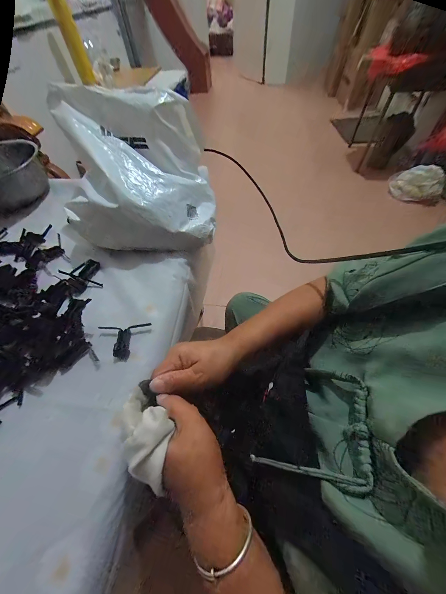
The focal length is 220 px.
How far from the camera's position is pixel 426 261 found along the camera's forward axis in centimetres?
20.0

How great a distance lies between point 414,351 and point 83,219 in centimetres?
51.7

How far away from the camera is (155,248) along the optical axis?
436 mm

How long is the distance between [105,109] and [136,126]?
0.064m

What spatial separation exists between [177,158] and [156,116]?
0.076m

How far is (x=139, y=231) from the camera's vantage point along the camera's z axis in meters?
0.412

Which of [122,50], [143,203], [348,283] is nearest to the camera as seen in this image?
[348,283]

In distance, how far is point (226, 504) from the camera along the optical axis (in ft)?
0.653

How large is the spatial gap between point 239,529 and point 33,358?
35.1cm

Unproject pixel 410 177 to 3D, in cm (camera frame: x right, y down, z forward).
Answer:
(104.8, -67.3, 122.4)

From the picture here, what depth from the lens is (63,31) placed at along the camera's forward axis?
4.145ft

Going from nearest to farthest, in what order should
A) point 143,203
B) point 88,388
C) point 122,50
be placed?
point 88,388, point 143,203, point 122,50

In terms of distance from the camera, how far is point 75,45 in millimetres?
1322

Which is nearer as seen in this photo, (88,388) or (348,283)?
(348,283)

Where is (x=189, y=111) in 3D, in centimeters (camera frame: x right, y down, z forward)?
(-6.9, -38.6, 45.5)

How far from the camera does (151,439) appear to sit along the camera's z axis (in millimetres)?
189

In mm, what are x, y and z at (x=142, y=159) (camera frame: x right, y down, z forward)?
(-157, -267, 424)

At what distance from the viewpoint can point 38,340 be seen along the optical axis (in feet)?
1.123

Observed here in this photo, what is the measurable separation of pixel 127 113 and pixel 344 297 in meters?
0.495

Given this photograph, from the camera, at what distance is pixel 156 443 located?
18.9 cm

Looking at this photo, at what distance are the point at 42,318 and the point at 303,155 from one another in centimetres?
74.8

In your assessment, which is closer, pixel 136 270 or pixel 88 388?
pixel 88 388

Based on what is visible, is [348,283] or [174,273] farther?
[174,273]
